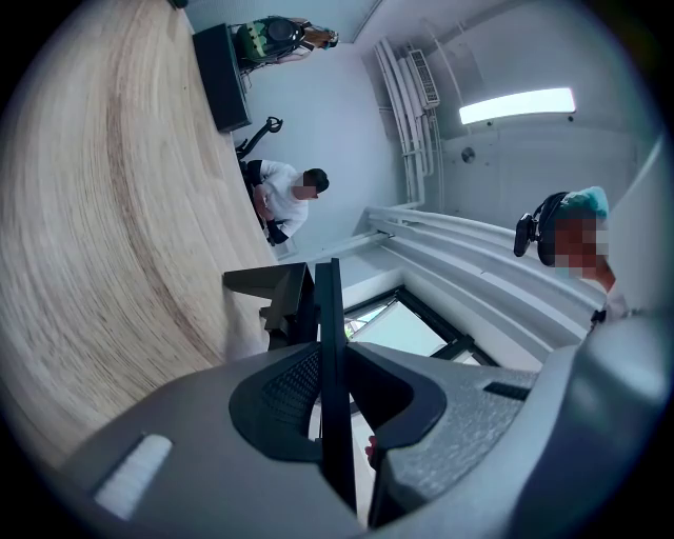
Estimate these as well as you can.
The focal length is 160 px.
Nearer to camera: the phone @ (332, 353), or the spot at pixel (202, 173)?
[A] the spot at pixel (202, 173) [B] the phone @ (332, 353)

[B] the phone @ (332, 353)

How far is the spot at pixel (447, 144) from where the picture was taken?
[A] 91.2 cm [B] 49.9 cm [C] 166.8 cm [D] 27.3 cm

[C] 166.8 cm

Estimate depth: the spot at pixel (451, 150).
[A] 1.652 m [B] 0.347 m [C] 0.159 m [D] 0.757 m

[A] 1.652 m

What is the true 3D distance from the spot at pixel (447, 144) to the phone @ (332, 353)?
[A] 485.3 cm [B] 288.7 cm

[B] 288.7 cm

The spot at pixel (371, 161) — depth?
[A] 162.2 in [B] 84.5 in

[B] 84.5 in

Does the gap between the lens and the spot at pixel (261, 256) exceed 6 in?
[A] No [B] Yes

[B] Yes

